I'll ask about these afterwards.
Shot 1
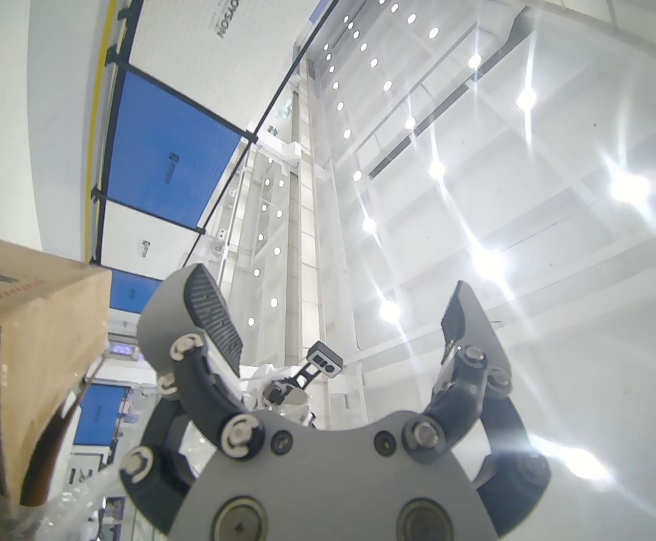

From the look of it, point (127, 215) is 2.77 m from the camera.
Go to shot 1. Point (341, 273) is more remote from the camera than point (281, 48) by 6.86 m.
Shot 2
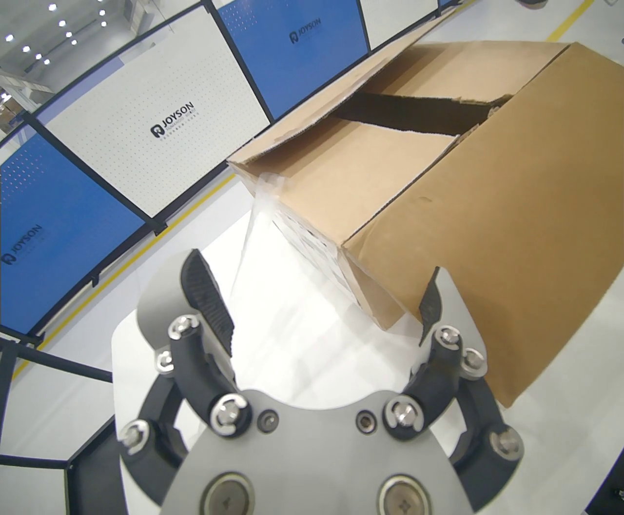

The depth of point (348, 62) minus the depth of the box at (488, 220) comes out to 2.37 m.
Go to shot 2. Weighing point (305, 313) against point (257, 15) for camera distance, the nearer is point (305, 313).
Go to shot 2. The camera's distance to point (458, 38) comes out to 2.35 m.
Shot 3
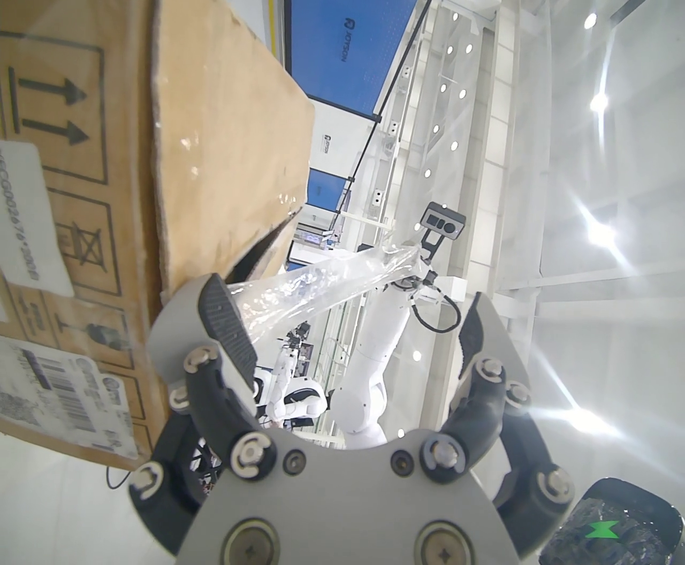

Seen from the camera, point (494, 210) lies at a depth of 7.48 m.
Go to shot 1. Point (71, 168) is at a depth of 1.82 m.
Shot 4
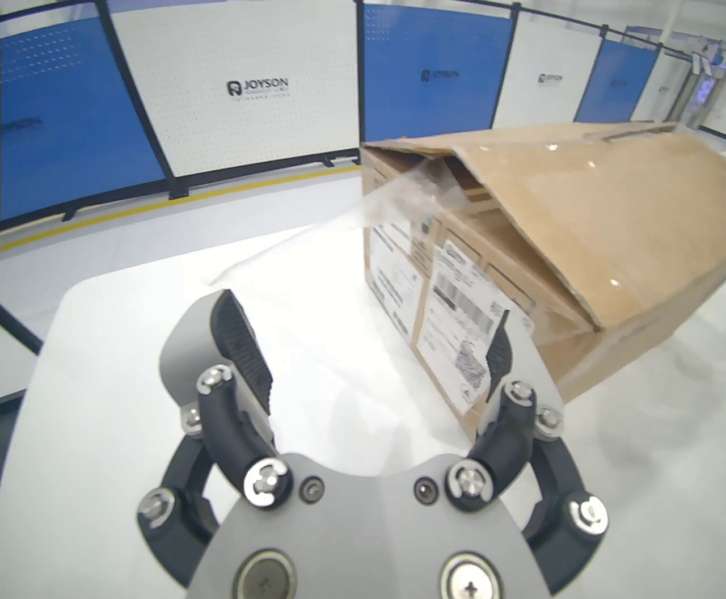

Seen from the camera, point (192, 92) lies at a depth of 1.62 m.
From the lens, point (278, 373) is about 0.27 m away.
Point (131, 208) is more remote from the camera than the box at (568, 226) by 1.67 m.
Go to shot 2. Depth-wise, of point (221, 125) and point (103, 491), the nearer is point (103, 491).
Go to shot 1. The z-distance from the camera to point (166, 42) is 1.58 m.
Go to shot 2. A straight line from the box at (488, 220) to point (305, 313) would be 0.24 m long.
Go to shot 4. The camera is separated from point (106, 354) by 0.28 m.
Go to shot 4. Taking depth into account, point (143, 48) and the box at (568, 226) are 2.34 m apart.
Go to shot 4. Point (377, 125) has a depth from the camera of 2.28 m.
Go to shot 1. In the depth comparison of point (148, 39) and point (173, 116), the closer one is point (148, 39).
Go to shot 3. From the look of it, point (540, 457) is 0.07 m from the camera.
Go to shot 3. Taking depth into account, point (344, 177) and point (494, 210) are 5.47 m apart.
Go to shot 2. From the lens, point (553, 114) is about 0.15 m away.
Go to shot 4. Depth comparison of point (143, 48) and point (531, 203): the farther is point (143, 48).
